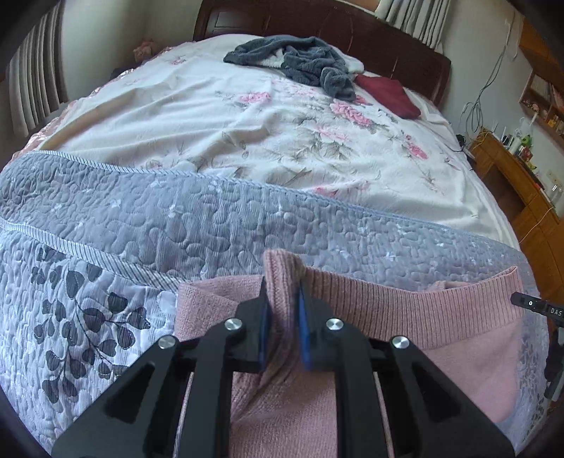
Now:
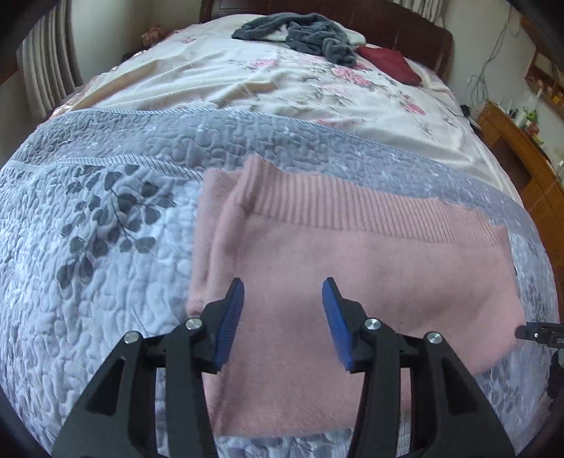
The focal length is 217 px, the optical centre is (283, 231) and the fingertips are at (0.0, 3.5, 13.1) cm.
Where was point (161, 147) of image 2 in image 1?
[125, 240]
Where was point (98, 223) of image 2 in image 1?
[68, 342]
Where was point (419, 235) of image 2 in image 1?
[421, 342]
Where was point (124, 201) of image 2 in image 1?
[91, 317]
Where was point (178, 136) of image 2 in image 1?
[145, 224]
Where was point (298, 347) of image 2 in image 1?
out of view
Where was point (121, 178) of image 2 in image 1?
[83, 284]
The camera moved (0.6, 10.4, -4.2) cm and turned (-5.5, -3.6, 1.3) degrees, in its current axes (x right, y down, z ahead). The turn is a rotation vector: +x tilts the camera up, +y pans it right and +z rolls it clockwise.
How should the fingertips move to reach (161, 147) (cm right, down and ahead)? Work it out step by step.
In image 1: (125, 240)
Lens distortion: too large to triangulate
Depth by eye: about 23.5 cm
Right of the camera: about -15.9 cm
Down from the camera: about -11.0 cm
Offset = (right, down, depth) - fingertips = (-15.9, -11.0, 23.5) - (0.0, 3.5, 13.1) = (-15.9, -14.5, 10.4) cm
Would closing now pinch that exact spot? no
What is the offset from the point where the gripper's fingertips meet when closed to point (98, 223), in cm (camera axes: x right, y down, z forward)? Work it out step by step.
In image 1: (68, 342)
Lens distortion: too large to triangulate
Depth by eye: about 16.8 cm
Right of the camera: about -19.7 cm
Down from the camera: about -0.8 cm
Offset = (right, down, depth) - fingertips = (-19.7, -0.8, 16.8) - (0.0, 3.5, 13.1) = (-19.7, -4.3, 3.7) cm
Would closing now pinch that exact spot? no
